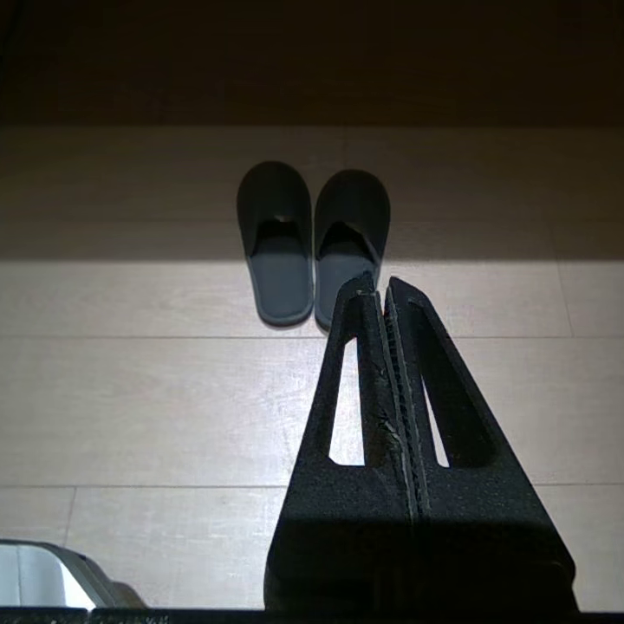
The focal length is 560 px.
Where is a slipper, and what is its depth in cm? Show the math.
Pixel: (271, 200)
Edge pixels: (244, 244), (310, 242)
Span in pixels = √((310 − 244)² + (244 − 242)²) = 66 px
Actual span ≈ 9.7 cm
Depth = focal length × actual span ÷ span in pixels = 560 × 9.7 ÷ 66 = 82.3 cm
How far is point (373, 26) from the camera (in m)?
1.055
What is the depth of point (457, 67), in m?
1.011
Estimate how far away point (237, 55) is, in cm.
101.4
